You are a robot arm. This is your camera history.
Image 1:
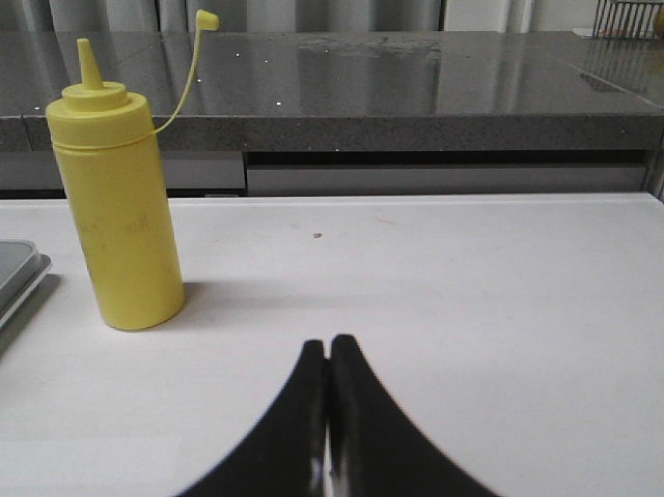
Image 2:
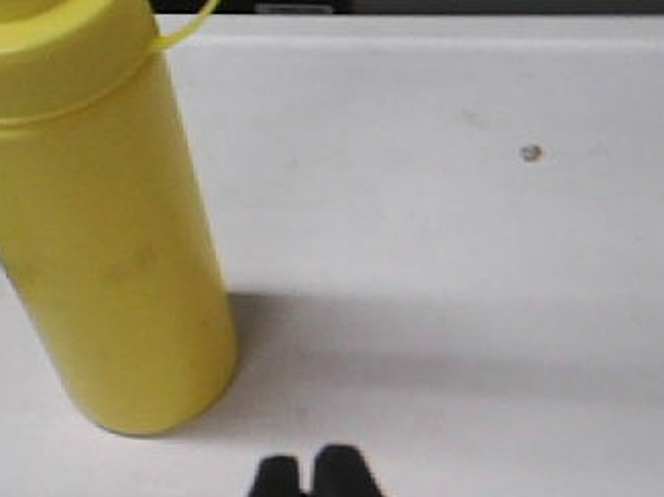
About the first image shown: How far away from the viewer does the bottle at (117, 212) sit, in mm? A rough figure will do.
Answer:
332 millimetres.
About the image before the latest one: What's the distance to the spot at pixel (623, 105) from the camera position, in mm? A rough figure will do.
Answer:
About 568 millimetres from the camera.
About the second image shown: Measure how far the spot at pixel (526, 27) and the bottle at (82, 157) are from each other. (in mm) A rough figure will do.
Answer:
Around 285 millimetres, point to point.
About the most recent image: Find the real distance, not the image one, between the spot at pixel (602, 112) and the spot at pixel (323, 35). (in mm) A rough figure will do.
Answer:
Close to 136 millimetres.
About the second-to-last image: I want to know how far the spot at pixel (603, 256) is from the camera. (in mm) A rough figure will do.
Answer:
The camera is 473 millimetres from the spot at pixel (603, 256).
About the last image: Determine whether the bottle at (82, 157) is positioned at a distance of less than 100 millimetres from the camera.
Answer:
no
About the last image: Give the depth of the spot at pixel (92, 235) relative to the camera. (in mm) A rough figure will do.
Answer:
The depth is 261 millimetres.
